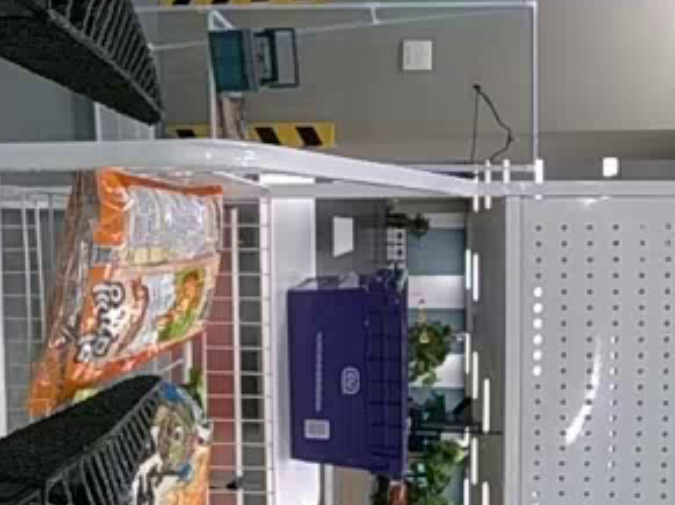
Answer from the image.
Query: Estimate the distance between the camera and pixel (x=662, y=112).
Result: Its depth is about 1.98 m.
Query: Estimate the distance between the camera and pixel (x=390, y=130).
Result: Its depth is about 2.21 m.
Query: Estimate the distance between the camera and pixel (x=337, y=79).
Result: Its depth is about 2.23 m.
Query: Estimate the distance between the camera and pixel (x=444, y=110).
Result: Its depth is about 2.16 m.
